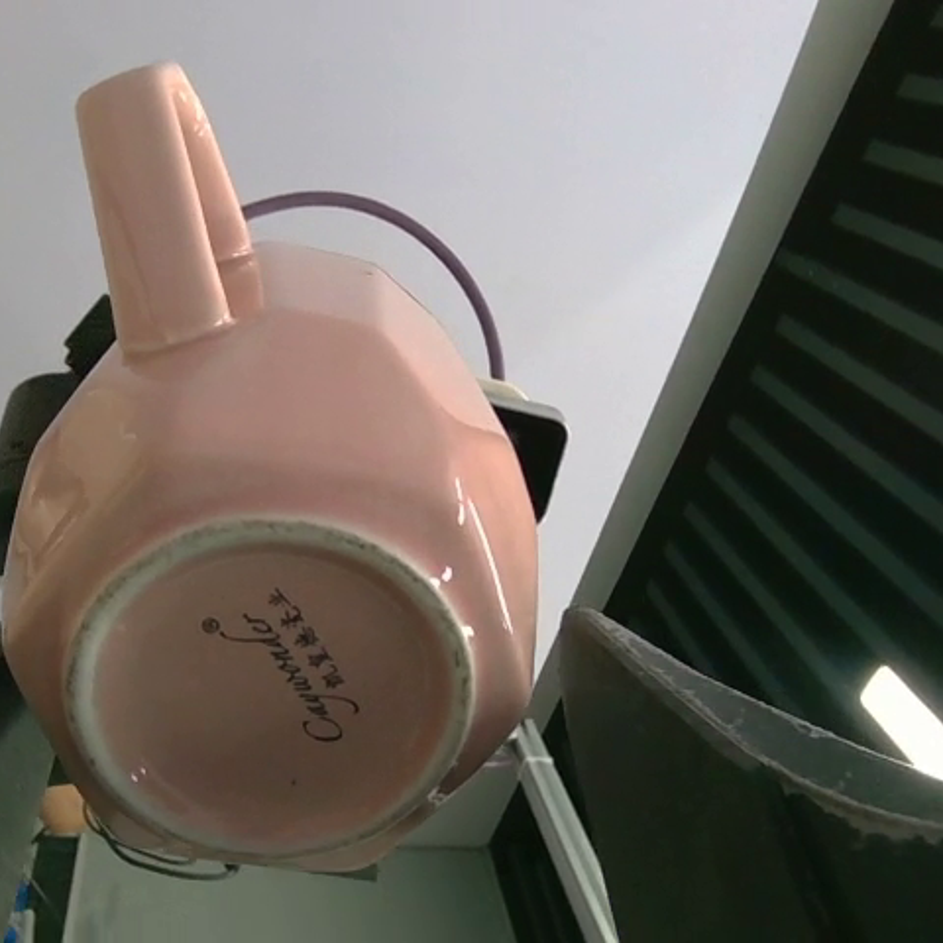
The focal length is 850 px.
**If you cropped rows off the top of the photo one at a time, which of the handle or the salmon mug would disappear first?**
the handle

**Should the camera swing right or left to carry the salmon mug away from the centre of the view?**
right

